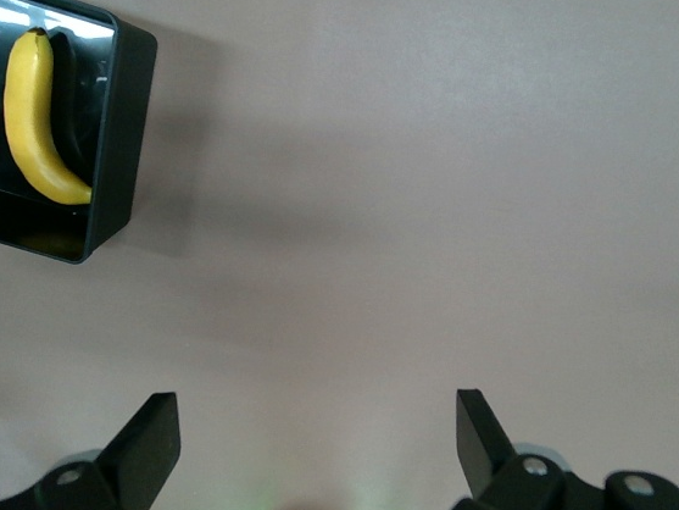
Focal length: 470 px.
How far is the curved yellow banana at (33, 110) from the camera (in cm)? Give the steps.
Actual span ≈ 16.7 cm
Edges: (14, 43), (60, 202)
Span in pixels = sqrt((60 - 14)^2 + (202 - 43)^2) = 166 px
Distance from the camera = focal length * actual span / span in pixels = 470 * 16.7 / 166 = 47.3 cm
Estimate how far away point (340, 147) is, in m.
0.519
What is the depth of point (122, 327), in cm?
59.8
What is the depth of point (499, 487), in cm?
9.8
